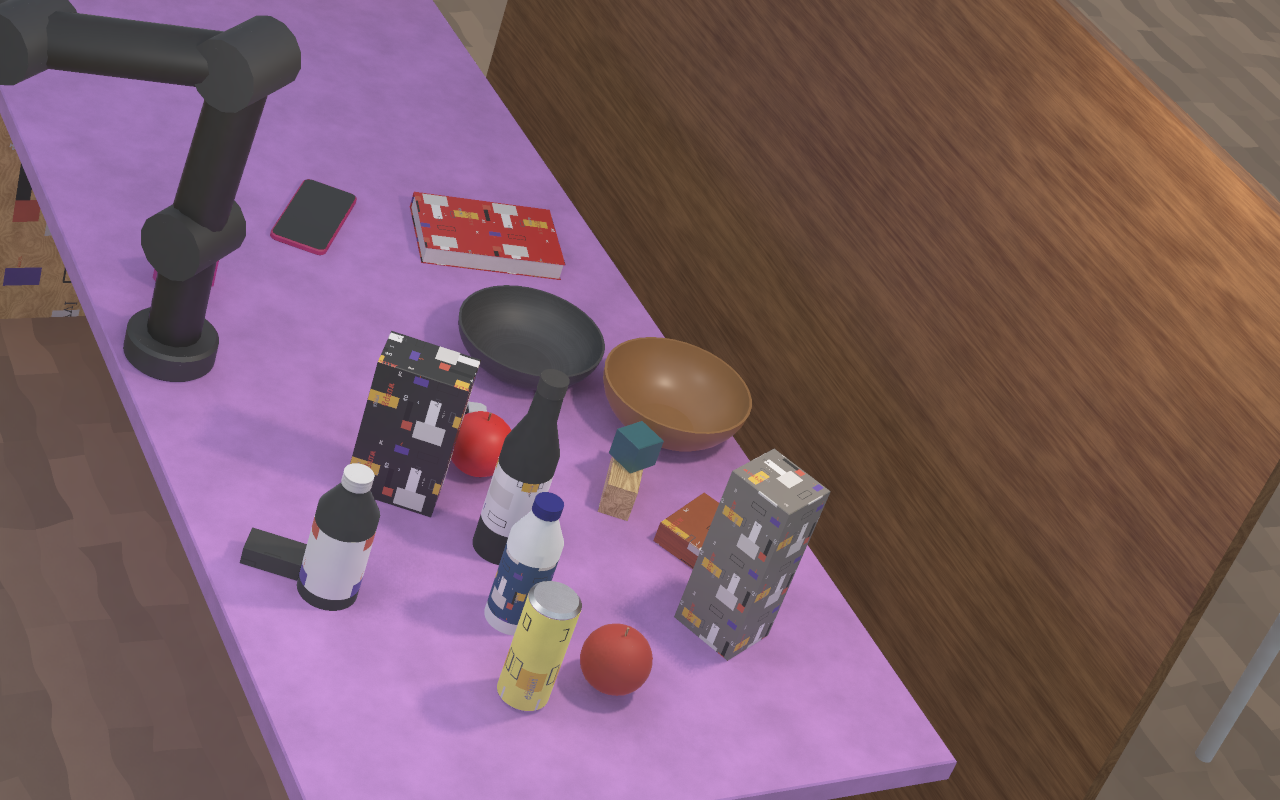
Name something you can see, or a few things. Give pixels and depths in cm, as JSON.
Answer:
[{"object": "box", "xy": [413, 420], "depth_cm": 236.4}, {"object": "bottle", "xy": [526, 561], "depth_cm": 226.6}]

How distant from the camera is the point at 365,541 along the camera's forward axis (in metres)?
2.23

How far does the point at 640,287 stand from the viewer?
3301 mm

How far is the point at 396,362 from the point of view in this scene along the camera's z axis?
2.34 meters

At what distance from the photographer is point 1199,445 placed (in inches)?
91.67

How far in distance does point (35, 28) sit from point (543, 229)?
2.722ft

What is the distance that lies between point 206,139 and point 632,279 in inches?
42.78

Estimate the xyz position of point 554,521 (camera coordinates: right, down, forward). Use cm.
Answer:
(-8.5, 12.1, 225.8)

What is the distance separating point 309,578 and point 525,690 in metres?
0.24

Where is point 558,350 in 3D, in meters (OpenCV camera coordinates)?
(-0.098, -0.059, 2.732)

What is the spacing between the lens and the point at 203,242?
238.6cm

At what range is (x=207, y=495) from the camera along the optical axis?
7.743 ft

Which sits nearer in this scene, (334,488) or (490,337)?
(334,488)

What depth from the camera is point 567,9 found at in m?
3.45

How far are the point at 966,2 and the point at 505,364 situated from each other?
0.68 m

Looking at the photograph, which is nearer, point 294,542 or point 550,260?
point 294,542

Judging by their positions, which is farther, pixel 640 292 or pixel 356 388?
pixel 640 292

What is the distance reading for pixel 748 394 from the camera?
267.5cm
